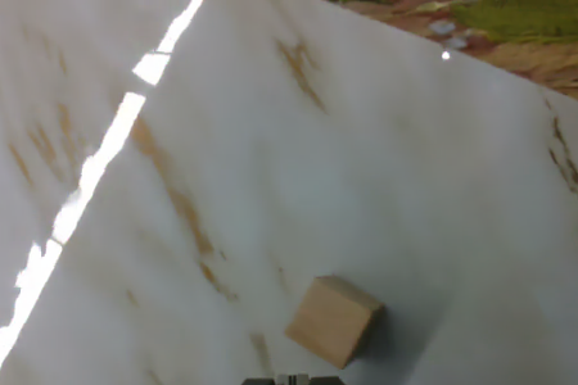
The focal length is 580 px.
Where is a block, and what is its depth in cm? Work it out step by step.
Pixel: (339, 309)
Opposite edges: (313, 352), (352, 286)
Size in the image = √((352 - 313)² + (352 - 286)²) = 77 px
Physical size ≈ 3.6 cm
Depth = focal length · physical size / size in the image = 580 · 3.6 / 77 = 27.1 cm
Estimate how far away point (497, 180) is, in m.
0.266
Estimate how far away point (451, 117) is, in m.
0.272
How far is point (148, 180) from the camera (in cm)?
31.5
